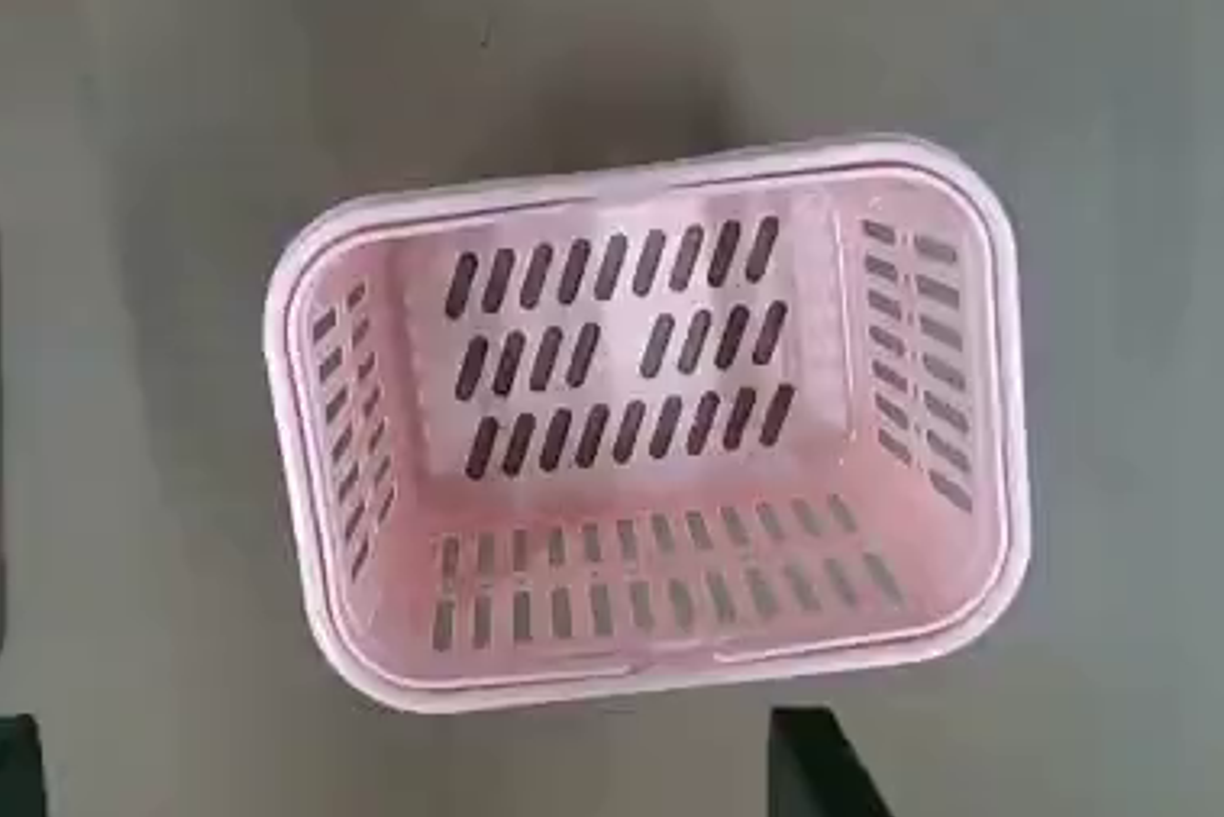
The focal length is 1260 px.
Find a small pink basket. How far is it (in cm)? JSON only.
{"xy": [650, 427], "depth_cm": 61.9}
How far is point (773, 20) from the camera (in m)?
0.584
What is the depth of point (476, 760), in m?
0.649
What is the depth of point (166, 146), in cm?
60.4
